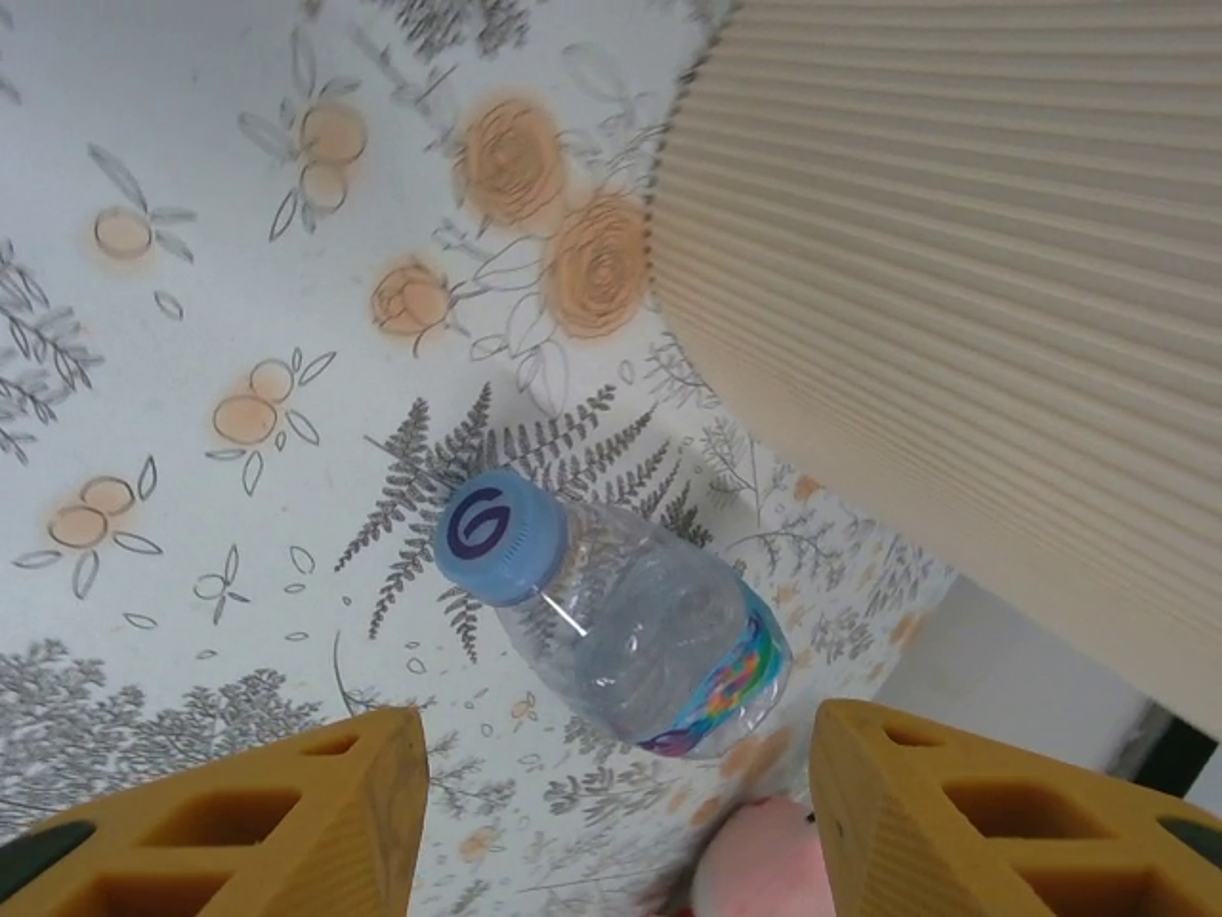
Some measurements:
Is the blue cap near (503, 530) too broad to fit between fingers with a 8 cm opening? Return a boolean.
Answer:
false
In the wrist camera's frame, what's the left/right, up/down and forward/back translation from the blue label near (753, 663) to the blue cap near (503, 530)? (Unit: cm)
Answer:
7.5 left; 5.2 up; 7.4 back
